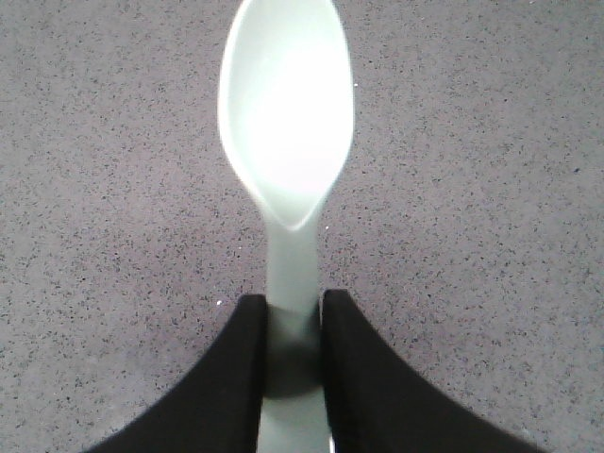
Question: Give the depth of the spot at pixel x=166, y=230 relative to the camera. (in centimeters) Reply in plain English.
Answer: The distance from the camera to the spot at pixel x=166, y=230 is 39.1 centimetres.

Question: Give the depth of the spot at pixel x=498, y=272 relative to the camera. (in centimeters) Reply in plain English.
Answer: The distance from the camera to the spot at pixel x=498, y=272 is 39.1 centimetres.

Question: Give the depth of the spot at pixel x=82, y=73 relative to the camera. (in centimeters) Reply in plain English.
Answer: The distance from the camera to the spot at pixel x=82, y=73 is 44.0 centimetres.

